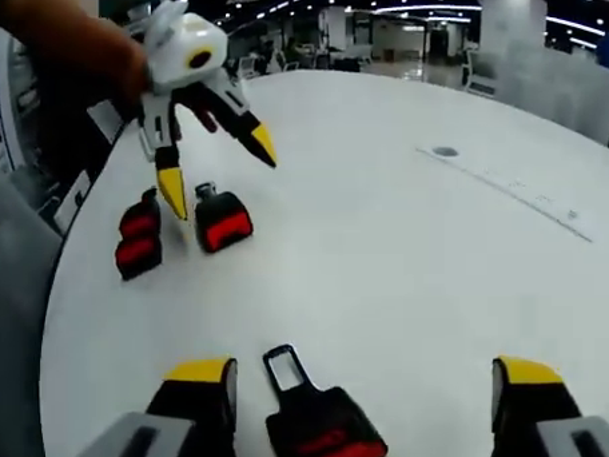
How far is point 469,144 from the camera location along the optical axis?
0.40m

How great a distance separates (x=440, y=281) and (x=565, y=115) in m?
0.85

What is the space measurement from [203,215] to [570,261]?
0.36m

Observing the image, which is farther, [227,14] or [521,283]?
[227,14]

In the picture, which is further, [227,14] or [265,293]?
[227,14]

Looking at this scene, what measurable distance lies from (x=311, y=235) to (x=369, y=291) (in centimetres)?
8.3

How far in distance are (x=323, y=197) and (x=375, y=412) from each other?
0.23m

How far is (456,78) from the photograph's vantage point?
426.9 centimetres

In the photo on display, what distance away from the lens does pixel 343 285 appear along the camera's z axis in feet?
0.68

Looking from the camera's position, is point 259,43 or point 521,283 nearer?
point 521,283

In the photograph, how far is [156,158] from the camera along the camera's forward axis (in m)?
0.23

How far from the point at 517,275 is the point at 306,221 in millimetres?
203

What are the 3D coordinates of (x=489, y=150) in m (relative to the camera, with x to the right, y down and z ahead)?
(0.302, -0.136, 0.384)

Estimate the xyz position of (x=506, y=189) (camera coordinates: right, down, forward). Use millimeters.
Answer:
(249, -53, 284)

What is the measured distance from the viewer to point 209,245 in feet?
0.82

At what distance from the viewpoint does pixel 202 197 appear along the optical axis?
1.140 feet

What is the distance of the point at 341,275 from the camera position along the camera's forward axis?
21.6 cm

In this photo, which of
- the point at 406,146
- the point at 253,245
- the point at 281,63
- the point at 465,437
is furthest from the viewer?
the point at 281,63

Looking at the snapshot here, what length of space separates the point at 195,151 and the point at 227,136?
0.08 metres

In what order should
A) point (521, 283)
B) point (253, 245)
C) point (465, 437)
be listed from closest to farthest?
point (465, 437) → point (521, 283) → point (253, 245)

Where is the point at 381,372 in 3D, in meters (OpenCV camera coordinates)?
(0.043, 0.086, 0.148)

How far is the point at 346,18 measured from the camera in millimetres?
5013

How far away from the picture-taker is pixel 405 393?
13.3cm
